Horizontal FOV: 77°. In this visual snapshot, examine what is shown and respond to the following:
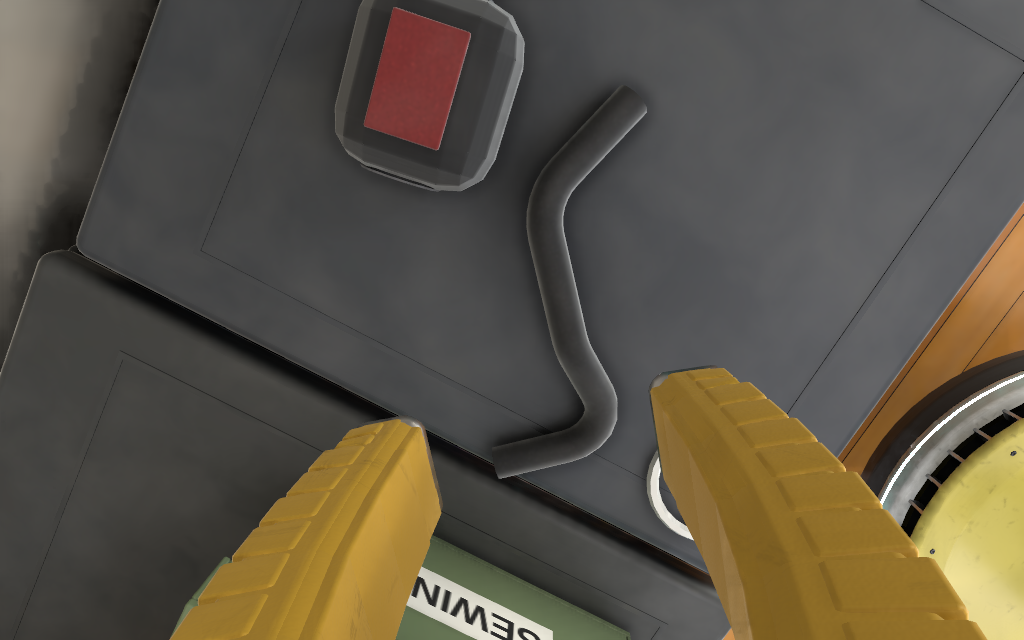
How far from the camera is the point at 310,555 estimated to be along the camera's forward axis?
4.25 inches

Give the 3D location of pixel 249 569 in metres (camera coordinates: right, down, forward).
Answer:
(-0.043, 0.041, 0.106)

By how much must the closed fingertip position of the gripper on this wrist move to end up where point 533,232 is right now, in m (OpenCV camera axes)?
(0.001, -0.071, 0.110)

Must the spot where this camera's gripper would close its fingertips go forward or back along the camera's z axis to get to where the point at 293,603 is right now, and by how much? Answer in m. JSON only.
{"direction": "back", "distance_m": 0.069}

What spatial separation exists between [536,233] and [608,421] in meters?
0.09

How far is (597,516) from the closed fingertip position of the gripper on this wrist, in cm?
18.9

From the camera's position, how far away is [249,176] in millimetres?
300

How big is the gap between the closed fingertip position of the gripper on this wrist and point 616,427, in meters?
0.16

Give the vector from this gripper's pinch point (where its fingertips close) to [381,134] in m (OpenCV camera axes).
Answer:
(-0.058, -0.105, 0.084)

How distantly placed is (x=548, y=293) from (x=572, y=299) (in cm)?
1.1

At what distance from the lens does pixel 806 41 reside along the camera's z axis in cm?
27.5

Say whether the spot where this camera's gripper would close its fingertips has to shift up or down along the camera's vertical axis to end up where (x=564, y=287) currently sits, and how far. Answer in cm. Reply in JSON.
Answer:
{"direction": "up", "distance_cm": 4.7}

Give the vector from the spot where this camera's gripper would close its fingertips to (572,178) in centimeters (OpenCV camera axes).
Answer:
(1.8, -9.3, 10.7)

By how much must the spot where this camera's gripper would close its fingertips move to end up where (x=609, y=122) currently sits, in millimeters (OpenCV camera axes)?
(33, -116, 104)

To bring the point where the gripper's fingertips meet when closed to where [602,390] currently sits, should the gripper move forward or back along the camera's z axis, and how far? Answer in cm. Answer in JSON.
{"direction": "forward", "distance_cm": 12.8}

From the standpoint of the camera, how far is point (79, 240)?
0.31m

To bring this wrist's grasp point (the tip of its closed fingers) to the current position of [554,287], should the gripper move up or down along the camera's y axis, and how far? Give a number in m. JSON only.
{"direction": "up", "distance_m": 0.047}

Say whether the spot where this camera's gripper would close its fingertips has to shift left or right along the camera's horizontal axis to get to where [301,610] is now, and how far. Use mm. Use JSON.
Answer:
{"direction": "left", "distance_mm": 39}

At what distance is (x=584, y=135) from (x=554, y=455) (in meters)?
0.15

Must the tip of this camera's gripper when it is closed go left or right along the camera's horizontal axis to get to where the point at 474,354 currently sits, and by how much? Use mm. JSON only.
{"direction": "left", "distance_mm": 26}
